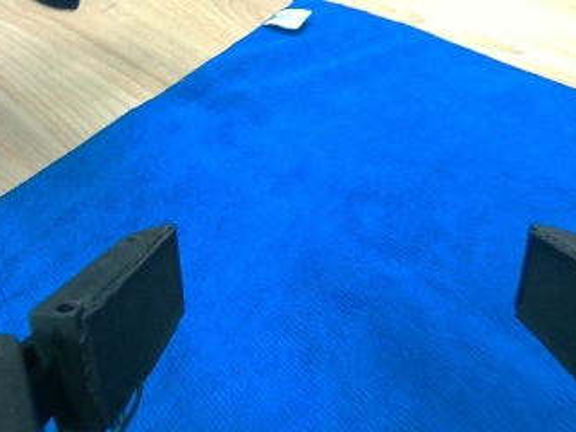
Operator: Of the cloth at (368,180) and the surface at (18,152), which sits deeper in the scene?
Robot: surface at (18,152)
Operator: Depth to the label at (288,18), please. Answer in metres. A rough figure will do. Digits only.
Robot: 0.29
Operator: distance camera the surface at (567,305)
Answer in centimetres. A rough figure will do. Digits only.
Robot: 8
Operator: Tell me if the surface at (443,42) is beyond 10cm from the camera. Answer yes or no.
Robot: Yes.
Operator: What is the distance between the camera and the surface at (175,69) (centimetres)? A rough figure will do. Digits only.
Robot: 29
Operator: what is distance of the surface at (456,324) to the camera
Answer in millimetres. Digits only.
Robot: 150
